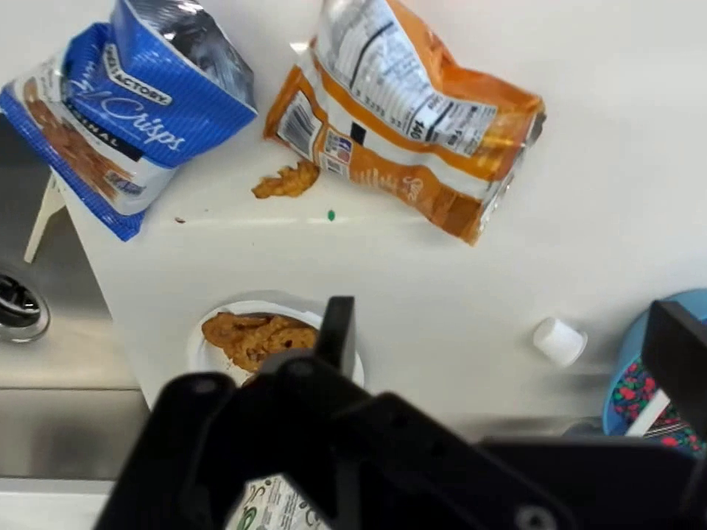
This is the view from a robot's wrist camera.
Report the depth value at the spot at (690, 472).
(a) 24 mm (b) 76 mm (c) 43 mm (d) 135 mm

b

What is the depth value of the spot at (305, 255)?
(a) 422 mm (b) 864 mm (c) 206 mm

a

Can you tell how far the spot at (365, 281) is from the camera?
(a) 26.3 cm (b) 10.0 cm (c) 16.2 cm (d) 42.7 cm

d

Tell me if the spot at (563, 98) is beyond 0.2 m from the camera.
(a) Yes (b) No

a

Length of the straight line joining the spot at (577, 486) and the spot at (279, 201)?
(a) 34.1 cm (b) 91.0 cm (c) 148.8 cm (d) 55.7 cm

a

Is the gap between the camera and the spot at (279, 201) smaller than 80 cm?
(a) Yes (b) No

a

